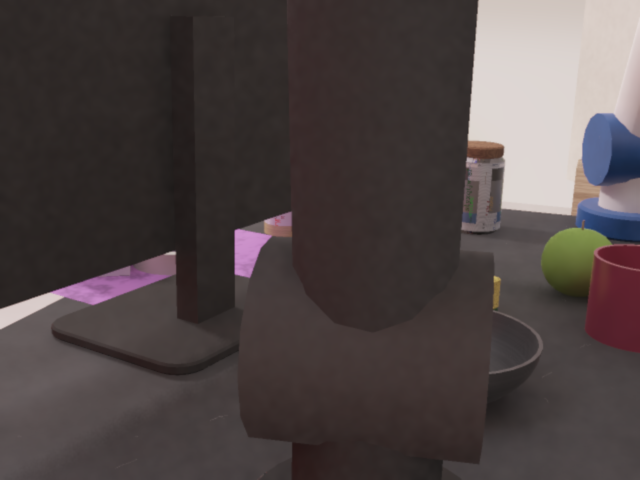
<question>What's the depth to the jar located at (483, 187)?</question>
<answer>About 108.2 cm.</answer>
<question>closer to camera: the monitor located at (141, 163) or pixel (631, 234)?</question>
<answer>The monitor located at (141, 163).</answer>
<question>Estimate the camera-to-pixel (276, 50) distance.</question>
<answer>About 81.9 cm.</answer>
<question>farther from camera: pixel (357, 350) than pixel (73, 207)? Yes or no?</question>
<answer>No.</answer>
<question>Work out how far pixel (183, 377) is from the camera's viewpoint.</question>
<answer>About 65.6 cm.</answer>
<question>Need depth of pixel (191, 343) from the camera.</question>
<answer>About 69.7 cm.</answer>
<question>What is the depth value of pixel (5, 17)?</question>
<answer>About 54.9 cm.</answer>
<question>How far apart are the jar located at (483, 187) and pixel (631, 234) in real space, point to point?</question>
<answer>About 20.7 cm.</answer>
